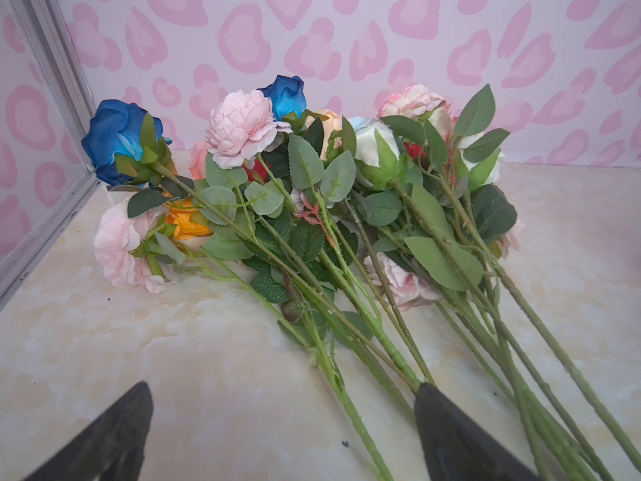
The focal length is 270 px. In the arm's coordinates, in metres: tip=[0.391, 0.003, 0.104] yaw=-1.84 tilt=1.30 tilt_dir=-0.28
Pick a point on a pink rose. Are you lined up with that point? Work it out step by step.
Pink rose: pixel (243, 128)
Spot straight below the gripper: (270, 467)
Error right in the picture ≈ -0.029 m
Error up in the picture ≈ 0.190 m
Picture right, in the arm's axes = (cos(yaw), sin(yaw)) = (cos(-1.84), sin(-1.84)) = (-0.266, -0.964)
Picture up, in the arm's axes = (-sin(yaw), cos(yaw)) = (0.964, -0.266)
Move = error right · picture right + error up · picture up = -0.029 · (-0.266, -0.964) + 0.190 · (0.964, -0.266) = (0.191, -0.023) m
Target = tip + move = (0.391, 0.003) + (0.191, -0.023) = (0.582, -0.020) m
Distance to move = √(0.191² + (-0.023)²) = 0.192 m
Lined up (within 0.02 m)? 0.192 ≥ 0.02, so no
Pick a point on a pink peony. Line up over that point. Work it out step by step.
Pink peony: pixel (416, 102)
Spot straight below the gripper: (270, 467)
Error right in the picture ≈ 0.137 m
Error up in the picture ≈ 0.252 m
Picture right, in the arm's axes = (cos(yaw), sin(yaw)) = (cos(-1.84), sin(-1.84)) = (-0.266, -0.964)
Picture up, in the arm's axes = (-sin(yaw), cos(yaw)) = (0.964, -0.266)
Move = error right · picture right + error up · picture up = 0.137 · (-0.266, -0.964) + 0.252 · (0.964, -0.266) = (0.206, -0.199) m
Target = tip + move = (0.391, 0.003) + (0.206, -0.199) = (0.597, -0.196) m
Distance to move = √(0.206² + (-0.199)²) = 0.286 m
Lined up before the move (within 0.02 m)? 0.286 ≥ 0.02, so no
